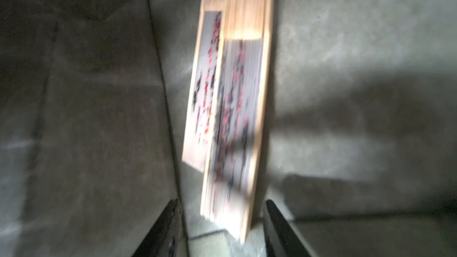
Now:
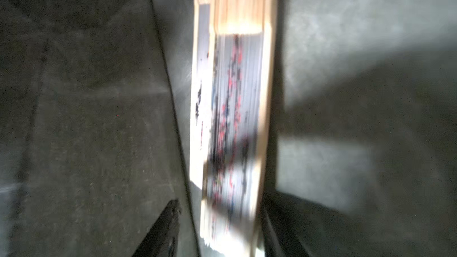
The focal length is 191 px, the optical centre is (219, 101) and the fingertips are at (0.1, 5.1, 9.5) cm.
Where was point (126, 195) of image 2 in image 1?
[124, 168]
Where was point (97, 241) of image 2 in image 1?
[100, 202]
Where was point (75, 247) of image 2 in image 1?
[81, 204]
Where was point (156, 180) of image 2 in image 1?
[151, 159]
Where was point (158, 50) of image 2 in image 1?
[153, 48]
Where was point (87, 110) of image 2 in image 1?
[89, 91]
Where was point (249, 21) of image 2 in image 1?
[252, 30]
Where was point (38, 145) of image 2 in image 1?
[50, 111]
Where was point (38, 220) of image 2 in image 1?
[51, 175]
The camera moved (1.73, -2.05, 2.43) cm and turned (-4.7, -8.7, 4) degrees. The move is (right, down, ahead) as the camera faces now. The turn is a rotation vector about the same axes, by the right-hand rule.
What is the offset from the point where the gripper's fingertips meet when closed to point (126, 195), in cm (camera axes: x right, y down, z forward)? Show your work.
Same point in image 1: (124, 168)
Lens distortion: small
Corrected for the turn = (124, 168) rotated by (4.7, 8.7, -4) degrees = (164, 152)
Shift in y = 152 - 195 = -43 px
Pixels from centre = 152 - 101 = 51 px
Depth = (focal length · move down - pixels from centre · move ahead) / shift = (191 · (-2.05) - 51 · 2.43) / (-43) = (-391.55 - 123.93) / (-43) = -515.48 / (-43) = 12.0 cm
Right of the camera ≈ -5.9 cm
Down from the camera ≈ 5.5 cm
From the fingertips = (right, down, depth) - fingertips = (-5.9, 5.5, 12.0) - (0.1, 5.1, 9.5) = (-6.0, 0.4, 2.5) cm
Between the fingers? no
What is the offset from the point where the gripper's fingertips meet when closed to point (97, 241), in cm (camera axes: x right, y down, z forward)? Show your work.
Same point in image 1: (100, 202)
Lens distortion: small
Corrected for the turn = (100, 202) rotated by (4.7, 8.7, -4) degrees = (146, 182)
Shift in y = 182 - 241 = -59 px
Pixels from centre = 182 - 101 = 81 px
Depth = (focal length · move down - pixels from centre · move ahead) / shift = (191 · (-2.05) - 81 · 2.43) / (-59) = (-391.55 - 196.83) / (-59) = -588.38 / (-59) = 10.0 cm
Right of the camera ≈ -6.4 cm
Down from the camera ≈ 6.8 cm
From the fingertips = (right, down, depth) - fingertips = (-6.4, 6.8, 10.0) - (0.1, 5.1, 9.5) = (-6.5, 1.7, 0.5) cm
Between the fingers? no
